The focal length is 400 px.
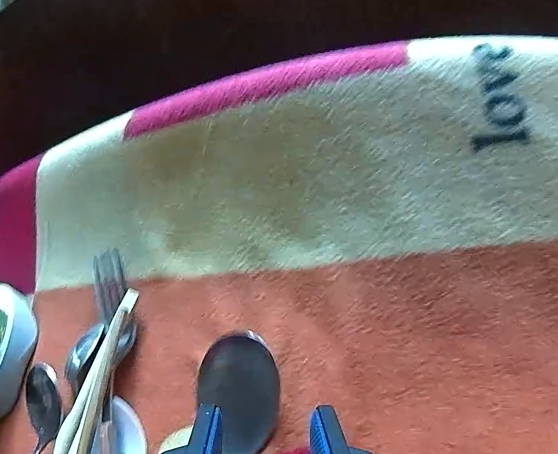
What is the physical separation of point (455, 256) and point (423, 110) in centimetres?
6.2

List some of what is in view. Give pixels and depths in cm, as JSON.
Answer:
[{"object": "small spoon", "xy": [239, 395], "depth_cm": 14.7}]

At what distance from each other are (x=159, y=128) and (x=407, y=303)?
158 millimetres

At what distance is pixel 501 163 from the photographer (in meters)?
0.142

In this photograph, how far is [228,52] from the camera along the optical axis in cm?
88.4

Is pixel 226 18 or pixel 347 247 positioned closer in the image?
pixel 347 247

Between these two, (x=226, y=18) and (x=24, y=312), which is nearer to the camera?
(x=24, y=312)

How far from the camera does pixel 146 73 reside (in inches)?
37.57

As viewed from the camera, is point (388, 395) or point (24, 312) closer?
point (388, 395)

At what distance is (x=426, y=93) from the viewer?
0.517 feet

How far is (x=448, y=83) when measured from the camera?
154 millimetres

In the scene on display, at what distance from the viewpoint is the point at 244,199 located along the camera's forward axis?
192 mm

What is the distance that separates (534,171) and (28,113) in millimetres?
1081

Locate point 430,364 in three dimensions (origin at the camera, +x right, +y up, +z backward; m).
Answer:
(0.055, -0.046, -0.129)

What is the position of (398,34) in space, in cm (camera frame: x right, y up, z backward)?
(25.1, 42.1, -76.2)

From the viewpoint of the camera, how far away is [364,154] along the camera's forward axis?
16.7 centimetres

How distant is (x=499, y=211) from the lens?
14.0 centimetres

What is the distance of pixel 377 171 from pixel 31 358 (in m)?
0.233
